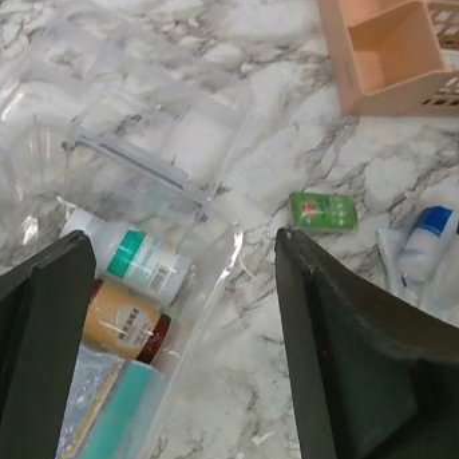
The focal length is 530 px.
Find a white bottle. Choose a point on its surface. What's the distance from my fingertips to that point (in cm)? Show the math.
Where the fingertips would meet: at (182, 241), depth ≈ 14.9 cm
White bottle: at (147, 265), depth ≈ 39.3 cm
Ahead = object depth - fingertip depth = 39.3 - 14.9 = 24.4 cm
Right of the fingertips ≈ -3.8 cm
Down from the fingertips ≈ 4.9 cm
Straight-line distance = sqrt(ahead^2 + right^2 + down^2) = sqrt(24.4^2 + (-3.8)^2 + 4.9^2) = 25.2 cm
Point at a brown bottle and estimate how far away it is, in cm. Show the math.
Position in the image: (121, 323)
Edge pixels: (111, 350), (136, 297)
Size in pixels = sqrt((136 - 111)^2 + (350 - 297)^2) = 59 px
Real size ≈ 4.1 cm
Distance = focal length * real size / size in pixels = 530 * 4.1 / 59 = 36.8 cm
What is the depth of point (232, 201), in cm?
48.0
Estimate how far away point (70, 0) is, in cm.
51.7
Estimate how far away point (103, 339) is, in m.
0.370
